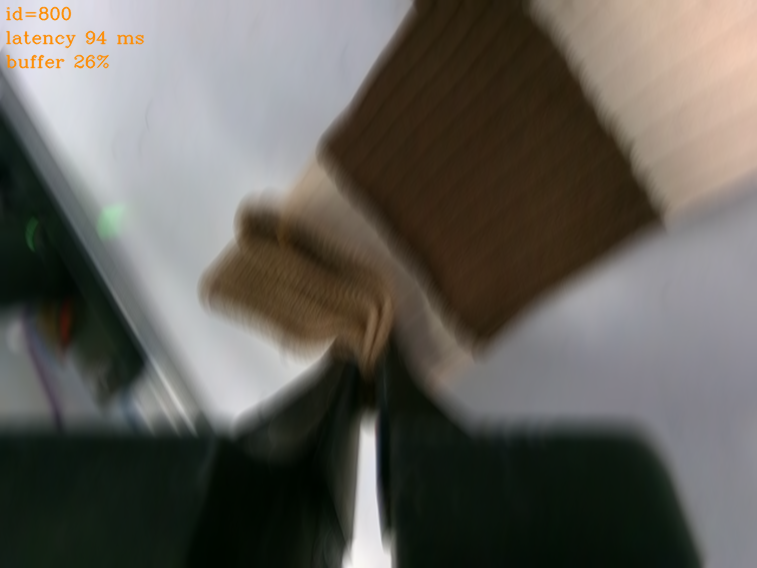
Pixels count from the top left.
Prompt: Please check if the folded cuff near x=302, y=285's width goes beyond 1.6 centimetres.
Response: yes

